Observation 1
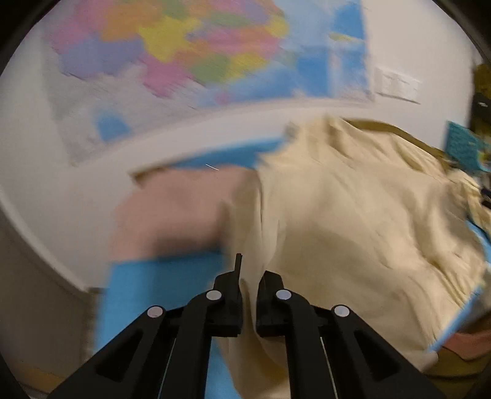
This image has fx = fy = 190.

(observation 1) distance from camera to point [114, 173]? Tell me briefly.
18.8 in or so.
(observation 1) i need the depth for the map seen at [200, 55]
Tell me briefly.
Around 12.4 in.
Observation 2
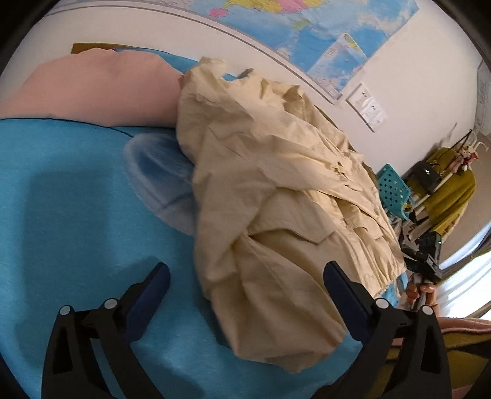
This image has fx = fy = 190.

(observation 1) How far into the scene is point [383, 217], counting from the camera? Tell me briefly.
Looks like 10.3 in.
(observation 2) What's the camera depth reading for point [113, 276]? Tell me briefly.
It's about 3.6 in away.
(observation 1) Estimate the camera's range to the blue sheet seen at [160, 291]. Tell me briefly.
It's roughly 9.3 in from the lens.
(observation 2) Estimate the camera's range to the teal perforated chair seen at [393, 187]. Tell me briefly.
31.2 in from the camera.
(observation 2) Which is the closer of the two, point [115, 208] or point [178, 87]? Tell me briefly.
Point [115, 208] is closer to the camera.
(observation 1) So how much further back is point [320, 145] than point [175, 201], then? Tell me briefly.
Something like 4.5 in.
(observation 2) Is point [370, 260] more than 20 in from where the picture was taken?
no
